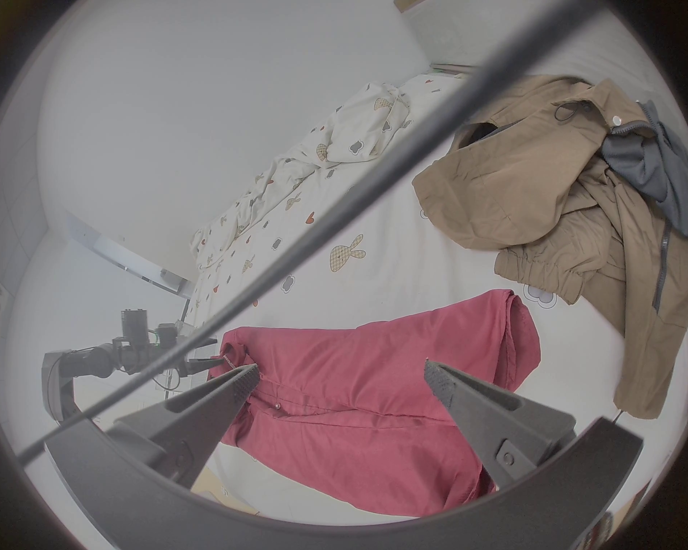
Tell me whether point (487, 327) is closer to the camera than point (489, 375). Format: JSON
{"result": false}
From the camera's point of view, which is nearer: point (408, 339) or point (314, 381)? Format: JSON
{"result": "point (408, 339)"}
depth check: point (329, 367) beyond point (356, 129)? Format: JSON
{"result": false}
For this image, determine the depth of point (464, 133). Give it in cm. Format: JSON
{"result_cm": 20.7}
